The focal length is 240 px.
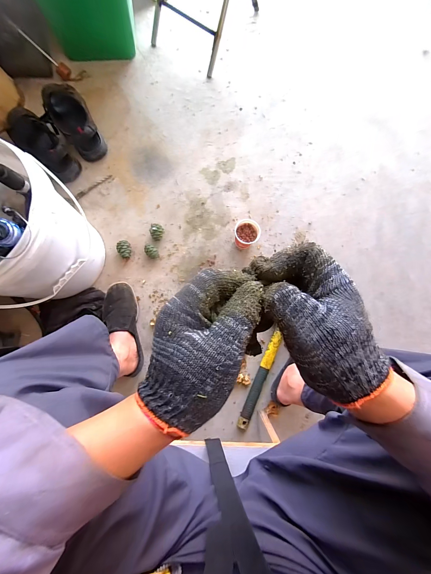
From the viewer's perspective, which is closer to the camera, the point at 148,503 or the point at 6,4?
the point at 148,503

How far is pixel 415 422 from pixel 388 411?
21mm

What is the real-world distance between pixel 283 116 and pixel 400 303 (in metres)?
0.731

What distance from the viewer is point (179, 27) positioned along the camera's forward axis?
858mm

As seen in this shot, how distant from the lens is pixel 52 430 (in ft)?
0.573

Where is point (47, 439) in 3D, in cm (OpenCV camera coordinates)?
(-11.7, 10.6, 16.8)

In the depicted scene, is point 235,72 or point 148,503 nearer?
point 148,503

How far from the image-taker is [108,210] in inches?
29.28

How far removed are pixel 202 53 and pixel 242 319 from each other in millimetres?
1094

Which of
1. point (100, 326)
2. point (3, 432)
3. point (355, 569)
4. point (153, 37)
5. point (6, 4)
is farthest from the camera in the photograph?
point (153, 37)

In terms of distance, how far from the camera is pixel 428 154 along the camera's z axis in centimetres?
82.0

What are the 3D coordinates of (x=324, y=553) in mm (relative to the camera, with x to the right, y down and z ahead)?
(134, 330, 301)

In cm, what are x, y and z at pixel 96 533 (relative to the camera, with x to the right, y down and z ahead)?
(-11.7, 24.3, 23.9)

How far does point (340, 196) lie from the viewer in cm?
78.9

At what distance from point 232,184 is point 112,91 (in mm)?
505

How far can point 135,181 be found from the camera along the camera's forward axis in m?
0.770

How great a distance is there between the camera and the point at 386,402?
17.9cm

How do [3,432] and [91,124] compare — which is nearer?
[3,432]

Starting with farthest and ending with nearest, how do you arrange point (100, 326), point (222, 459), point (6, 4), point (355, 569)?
1. point (6, 4)
2. point (100, 326)
3. point (222, 459)
4. point (355, 569)

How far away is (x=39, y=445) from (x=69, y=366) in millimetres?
211

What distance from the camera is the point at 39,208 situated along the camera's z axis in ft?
1.370

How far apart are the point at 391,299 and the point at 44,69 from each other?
134.1 cm

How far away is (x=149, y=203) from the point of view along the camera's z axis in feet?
2.498
